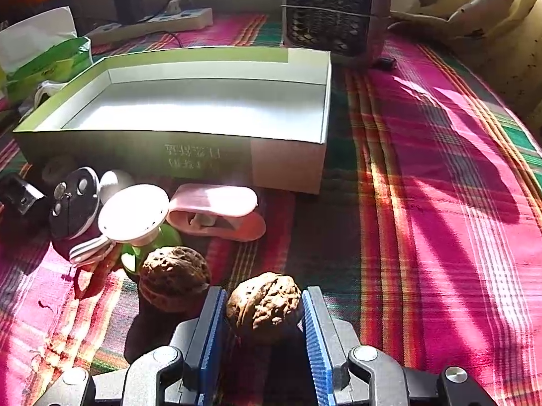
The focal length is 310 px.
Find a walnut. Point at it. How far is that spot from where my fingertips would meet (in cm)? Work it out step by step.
Where the fingertips would meet: pixel (262, 303), depth ≈ 12.9 cm
Walnut: pixel (264, 308), depth ≈ 10.5 cm
Ahead = object depth − fingertip depth = 10.5 − 12.9 = -2.4 cm
Right of the fingertips ≈ 0.0 cm
Down from the fingertips ≈ -0.5 cm
Total distance = √(ahead² + right² + down²) = √((-2.4)² + 0.0² + (-0.5)²) = 2.5 cm
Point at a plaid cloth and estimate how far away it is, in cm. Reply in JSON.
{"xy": [444, 236], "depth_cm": 15.0}
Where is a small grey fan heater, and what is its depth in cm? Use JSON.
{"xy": [336, 10], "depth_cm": 24.9}
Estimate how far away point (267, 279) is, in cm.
11.6
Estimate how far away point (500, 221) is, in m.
0.154
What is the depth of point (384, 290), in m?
0.132
